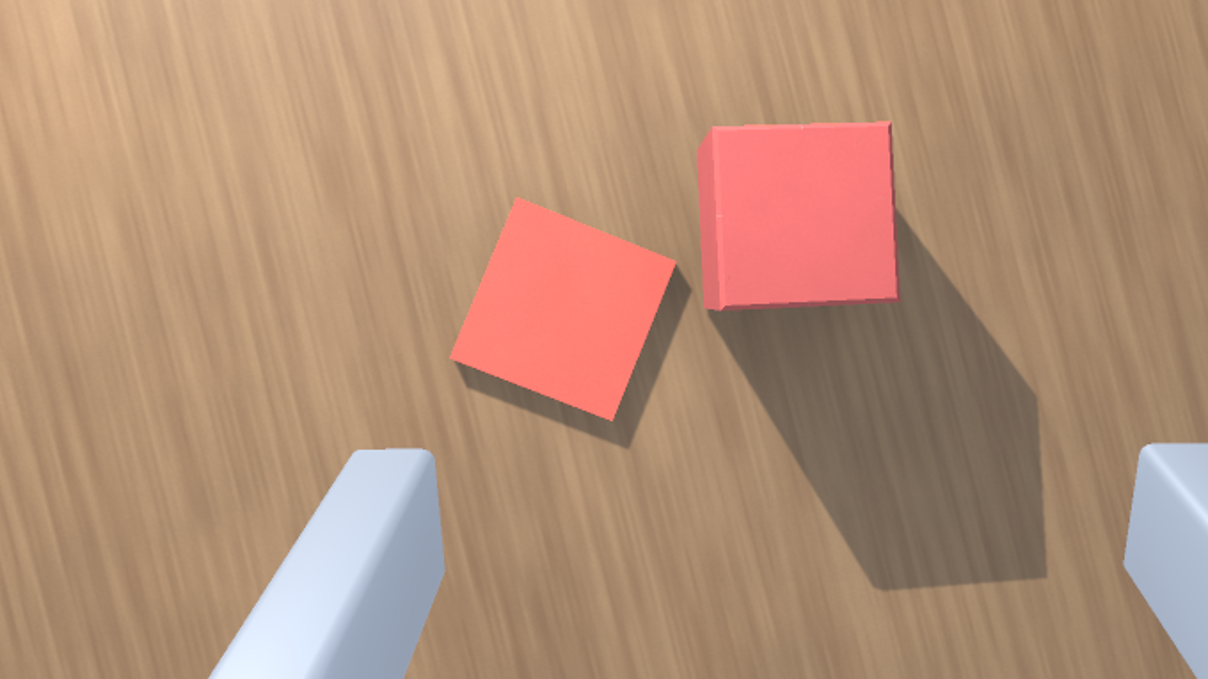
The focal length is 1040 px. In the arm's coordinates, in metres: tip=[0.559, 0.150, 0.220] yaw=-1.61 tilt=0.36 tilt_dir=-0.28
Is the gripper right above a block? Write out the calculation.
Block: at (798, 215)
Where the gripper would land: (674, 374)
Gap right in the image ~ 0.029 m
Gap up in the image ~ 0.045 m
Image right, in the arm's axes = (cos(yaw), sin(yaw)) = (cos(-1.61), sin(-1.61)) = (-0.039, -0.999)
Image up, in the arm's axes = (-sin(yaw), cos(yaw)) = (0.999, -0.039)
Move = gap right * image right + gap up * image up = 0.029 * (-0.039, -0.999) + 0.045 * (0.999, -0.039) = (0.044, -0.031) m
New position = tip + move = (0.559, 0.150) + (0.044, -0.031) = (0.603, 0.119) m
Length of the move = sqrt(0.044**2 + (-0.031)**2) = 0.054 m
Lined up (within 0.02 m)? 0.054 >= 0.02, so no
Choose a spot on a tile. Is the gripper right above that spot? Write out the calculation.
Tile: at (564, 310)
Where the gripper would land: (674, 374)
Gap right in the image ~ -0.033 m
Gap up in the image ~ 0.020 m
Image right, in the arm's axes = (cos(yaw), sin(yaw)) = (cos(-1.61), sin(-1.61)) = (-0.039, -0.999)
Image up, in the arm's axes = (-sin(yaw), cos(yaw)) = (0.999, -0.039)
Move = gap right * image right + gap up * image up = -0.033 * (-0.039, -0.999) + 0.020 * (0.999, -0.039) = (0.021, 0.032) m
New position = tip + move = (0.559, 0.150) + (0.021, 0.032) = (0.580, 0.182) m
Length of the move = sqrt(0.021**2 + 0.032**2) = 0.038 m
Lined up (within 0.02 m)? 0.038 >= 0.02, so no
